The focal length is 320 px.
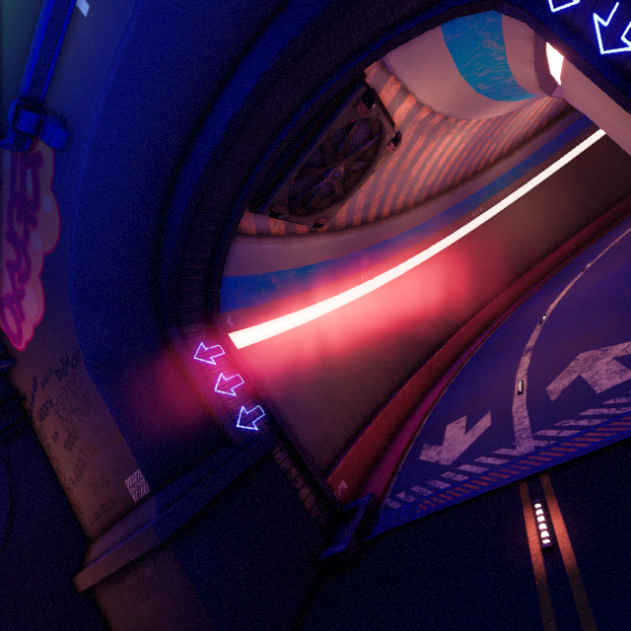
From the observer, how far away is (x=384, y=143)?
13.5 m

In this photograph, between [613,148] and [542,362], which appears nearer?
[542,362]

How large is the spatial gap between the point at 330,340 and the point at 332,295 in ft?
11.4

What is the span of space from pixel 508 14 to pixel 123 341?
13168mm

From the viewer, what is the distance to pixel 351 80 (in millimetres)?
9688

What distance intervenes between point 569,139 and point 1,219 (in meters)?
45.6

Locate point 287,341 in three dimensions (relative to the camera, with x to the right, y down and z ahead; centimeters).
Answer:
(-145, 135, 1631)

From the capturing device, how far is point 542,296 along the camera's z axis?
23.3 metres

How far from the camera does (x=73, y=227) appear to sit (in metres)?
8.05

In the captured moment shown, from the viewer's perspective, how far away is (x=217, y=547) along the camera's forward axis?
7.70m

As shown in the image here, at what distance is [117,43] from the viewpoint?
6352mm

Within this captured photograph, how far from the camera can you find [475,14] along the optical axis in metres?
8.54

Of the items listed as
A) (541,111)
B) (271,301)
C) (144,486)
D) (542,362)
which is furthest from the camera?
(541,111)

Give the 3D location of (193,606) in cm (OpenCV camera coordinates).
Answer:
(-272, 650, 704)

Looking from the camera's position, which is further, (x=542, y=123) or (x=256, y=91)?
(x=542, y=123)

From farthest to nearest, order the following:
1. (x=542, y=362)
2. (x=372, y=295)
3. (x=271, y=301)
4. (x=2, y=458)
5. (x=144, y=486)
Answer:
1. (x=372, y=295)
2. (x=271, y=301)
3. (x=542, y=362)
4. (x=2, y=458)
5. (x=144, y=486)

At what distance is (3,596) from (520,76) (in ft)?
74.5

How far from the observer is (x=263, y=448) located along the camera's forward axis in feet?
33.1

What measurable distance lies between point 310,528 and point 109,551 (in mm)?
5411

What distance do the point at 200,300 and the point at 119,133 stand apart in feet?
19.8

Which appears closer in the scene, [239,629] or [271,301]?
[239,629]

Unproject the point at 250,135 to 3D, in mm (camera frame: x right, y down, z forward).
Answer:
(-1967, -5480, 9609)

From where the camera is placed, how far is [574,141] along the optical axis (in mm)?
33000
